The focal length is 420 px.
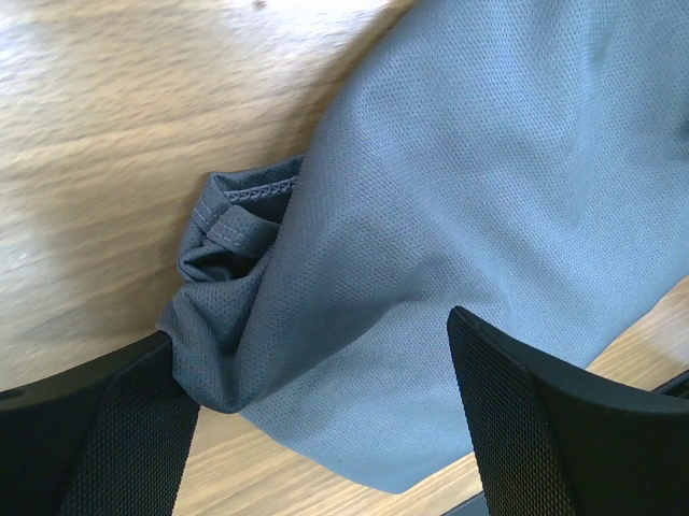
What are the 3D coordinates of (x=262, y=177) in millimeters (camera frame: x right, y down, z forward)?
(-27, -27, 134)

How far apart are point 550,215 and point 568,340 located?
0.239ft

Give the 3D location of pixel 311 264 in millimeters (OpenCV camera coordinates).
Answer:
(-10, 1, 124)

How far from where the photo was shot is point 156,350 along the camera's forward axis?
103mm

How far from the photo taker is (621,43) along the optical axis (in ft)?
0.492

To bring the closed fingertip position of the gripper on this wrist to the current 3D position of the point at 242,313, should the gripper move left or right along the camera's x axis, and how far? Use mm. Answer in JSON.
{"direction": "left", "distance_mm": 26}

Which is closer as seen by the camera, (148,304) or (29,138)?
(29,138)

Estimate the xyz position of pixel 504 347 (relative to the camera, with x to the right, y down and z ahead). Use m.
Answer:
(0.038, 0.021, 0.102)

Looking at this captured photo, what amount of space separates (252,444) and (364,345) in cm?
7.8

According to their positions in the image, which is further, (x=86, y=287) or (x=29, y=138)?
(x=86, y=287)

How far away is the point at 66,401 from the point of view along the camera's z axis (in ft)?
0.234

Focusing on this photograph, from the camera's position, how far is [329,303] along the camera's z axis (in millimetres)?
132

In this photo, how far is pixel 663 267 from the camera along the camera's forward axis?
0.201 m

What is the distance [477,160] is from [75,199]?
0.124 metres

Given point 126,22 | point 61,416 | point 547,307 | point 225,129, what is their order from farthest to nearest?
point 547,307, point 225,129, point 126,22, point 61,416

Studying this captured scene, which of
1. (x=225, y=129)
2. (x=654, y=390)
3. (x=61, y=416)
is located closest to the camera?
(x=61, y=416)

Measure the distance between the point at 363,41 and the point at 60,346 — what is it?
0.447 ft

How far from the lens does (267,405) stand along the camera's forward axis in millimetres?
150

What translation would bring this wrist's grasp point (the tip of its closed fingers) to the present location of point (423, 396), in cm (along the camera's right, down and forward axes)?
(3.9, 3.7, 2.8)

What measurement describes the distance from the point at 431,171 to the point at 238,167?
62 mm

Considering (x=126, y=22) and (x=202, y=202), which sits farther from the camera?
(x=202, y=202)

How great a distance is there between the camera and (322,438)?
0.549 ft

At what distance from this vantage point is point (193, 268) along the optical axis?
0.437ft

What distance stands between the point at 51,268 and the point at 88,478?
0.071m

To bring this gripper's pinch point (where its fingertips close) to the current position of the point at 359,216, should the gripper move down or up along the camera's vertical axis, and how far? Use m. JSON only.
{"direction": "up", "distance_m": 0.033}

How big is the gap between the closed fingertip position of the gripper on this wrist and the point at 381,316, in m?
0.019

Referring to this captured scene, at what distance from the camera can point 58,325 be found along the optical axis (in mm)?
130
